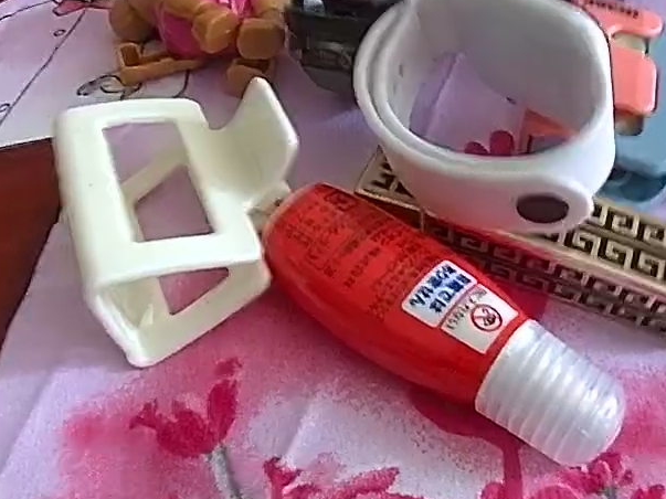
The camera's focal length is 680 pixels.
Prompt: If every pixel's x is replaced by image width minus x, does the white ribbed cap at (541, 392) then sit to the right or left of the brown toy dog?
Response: Left

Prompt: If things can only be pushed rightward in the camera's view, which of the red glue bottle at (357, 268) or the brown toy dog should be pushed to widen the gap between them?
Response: The red glue bottle

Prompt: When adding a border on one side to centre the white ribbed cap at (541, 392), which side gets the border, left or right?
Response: Right

